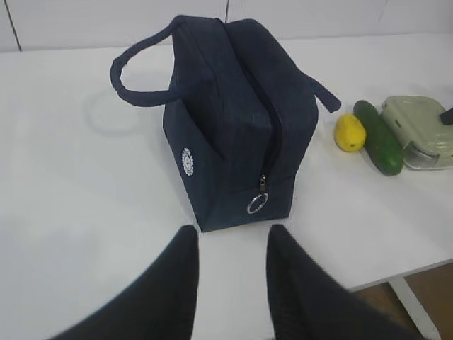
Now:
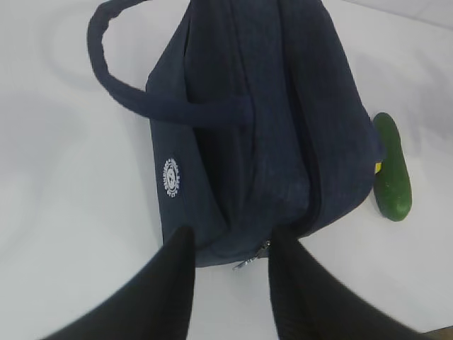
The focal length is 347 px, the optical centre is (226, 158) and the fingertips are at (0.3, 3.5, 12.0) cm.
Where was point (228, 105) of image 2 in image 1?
[197, 73]
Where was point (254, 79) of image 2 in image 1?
[211, 59]
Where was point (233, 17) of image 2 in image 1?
[192, 34]
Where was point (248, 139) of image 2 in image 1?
[214, 88]
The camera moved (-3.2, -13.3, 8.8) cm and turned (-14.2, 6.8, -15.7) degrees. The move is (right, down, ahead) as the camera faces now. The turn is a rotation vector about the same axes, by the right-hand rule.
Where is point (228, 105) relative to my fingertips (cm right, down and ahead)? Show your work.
Same point in image 1: (197, 73)
Lens distortion: small
Without the rotation = (197, 73) rotated by (14.2, -6.8, 15.7) degrees = (190, -39)
Disparity in y = -39 − 105 = -144 px
Pixels from centre = -39 − 158 = -197 px
Depth = (focal length × move down − pixels from centre × move ahead) ÷ disparity = (347 × (-13.3) − (-197) × 8.8) ÷ (-144) = (-4615.1 − (-1733.6)) ÷ (-144) = -2881.5 ÷ (-144) = 20.0 cm
Right of the camera = (x − centre x) × depth ÷ focal length = (228 − 226) × 20.0 ÷ 347 = 0.1 cm
Down from the camera = (y − centre y) × depth ÷ focal length = (105 − 158) × 20.0 ÷ 347 = -3.1 cm
Offset = (right, down, depth) − fingertips = (0.1, -3.1, 20.0) − (0.3, 3.5, 12.0) = (-0.2, -6.6, 8.0) cm
If I closed now, would that point be between the fingertips? no
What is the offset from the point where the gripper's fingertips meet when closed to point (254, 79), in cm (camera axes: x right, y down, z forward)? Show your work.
Same point in image 1: (211, 59)
Lens distortion: small
Without the rotation = (211, 59) rotated by (14.2, -6.8, 15.7) degrees = (209, -50)
Disparity in y = -50 − 79 = -129 px
Pixels from centre = -50 − 158 = -208 px
Depth = (focal length × move down − pixels from centre × move ahead) ÷ disparity = (347 × (-13.3) − (-208) × 8.8) ÷ (-129) = (-4615.1 − (-1830.4)) ÷ (-129) = -2784.7 ÷ (-129) = 21.6 cm
Right of the camera = (x − centre x) × depth ÷ focal length = (254 − 226) × 21.6 ÷ 347 = 1.7 cm
Down from the camera = (y − centre y) × depth ÷ focal length = (79 − 158) × 21.6 ÷ 347 = -4.9 cm
Offset = (right, down, depth) − fingertips = (1.7, -4.9, 21.6) − (0.3, 3.5, 12.0) = (1.4, -8.4, 9.6) cm
If I closed now, would that point be between the fingertips? no
